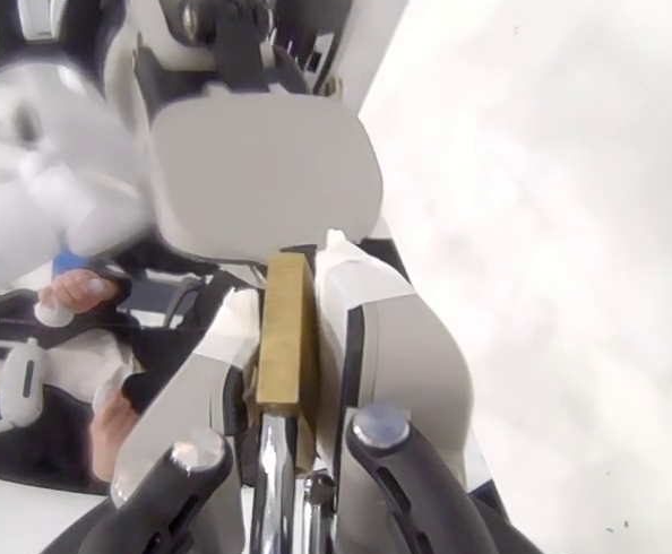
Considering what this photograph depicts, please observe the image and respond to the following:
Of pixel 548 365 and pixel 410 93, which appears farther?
pixel 410 93

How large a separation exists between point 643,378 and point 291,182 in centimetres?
20.2

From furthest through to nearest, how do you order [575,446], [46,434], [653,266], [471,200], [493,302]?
1. [46,434]
2. [471,200]
3. [493,302]
4. [575,446]
5. [653,266]

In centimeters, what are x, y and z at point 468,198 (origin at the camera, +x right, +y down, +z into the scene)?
(9.4, -5.5, 39.9)

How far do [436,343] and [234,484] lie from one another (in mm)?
39

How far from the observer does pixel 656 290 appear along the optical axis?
25.6 centimetres

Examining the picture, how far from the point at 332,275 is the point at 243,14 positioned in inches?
3.75

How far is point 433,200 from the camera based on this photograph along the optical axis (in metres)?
0.441

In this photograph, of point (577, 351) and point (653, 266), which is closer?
point (653, 266)

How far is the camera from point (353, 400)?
0.289 feet

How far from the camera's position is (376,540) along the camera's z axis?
0.080 m

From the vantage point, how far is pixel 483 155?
0.389 m

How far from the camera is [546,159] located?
33.2 centimetres

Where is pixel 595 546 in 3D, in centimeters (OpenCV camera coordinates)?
(12.7, 13.2, 26.1)

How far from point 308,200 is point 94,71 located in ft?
0.485

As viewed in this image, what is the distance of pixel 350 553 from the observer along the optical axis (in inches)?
3.32

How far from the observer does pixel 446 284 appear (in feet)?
1.346

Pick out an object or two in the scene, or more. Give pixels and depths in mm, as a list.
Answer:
- chrome shackle (283, 530): 88 mm
